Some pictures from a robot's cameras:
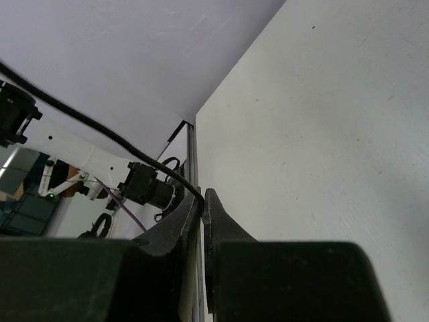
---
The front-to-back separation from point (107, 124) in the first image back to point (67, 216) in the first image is 1.540 m.
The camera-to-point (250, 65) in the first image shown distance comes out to 0.636 m.
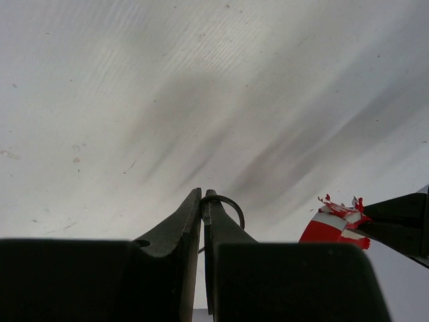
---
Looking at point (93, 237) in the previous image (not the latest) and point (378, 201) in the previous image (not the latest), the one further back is point (93, 237) in the previous image (not the latest).
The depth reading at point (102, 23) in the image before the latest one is 0.670 m.
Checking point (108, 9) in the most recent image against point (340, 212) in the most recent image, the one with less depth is point (108, 9) in the most recent image.
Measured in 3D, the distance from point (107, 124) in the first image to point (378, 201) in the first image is 0.808 m.
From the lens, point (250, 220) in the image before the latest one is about 0.380 m away.
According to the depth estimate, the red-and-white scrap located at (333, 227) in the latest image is 0.205 m from the camera.
